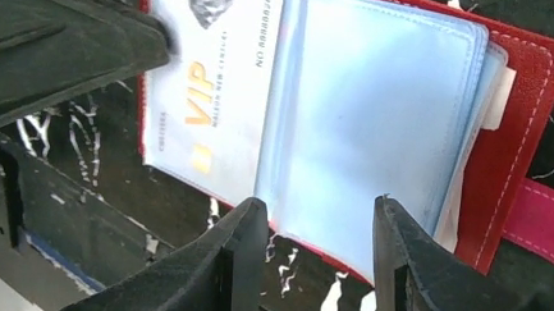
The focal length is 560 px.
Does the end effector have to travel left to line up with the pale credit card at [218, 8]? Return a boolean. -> True
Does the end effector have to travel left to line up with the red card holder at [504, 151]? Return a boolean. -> False
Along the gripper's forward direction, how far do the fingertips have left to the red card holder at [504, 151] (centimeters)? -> 2.0 centimeters.
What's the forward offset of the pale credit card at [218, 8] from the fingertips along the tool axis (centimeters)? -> 7.8 centimeters.
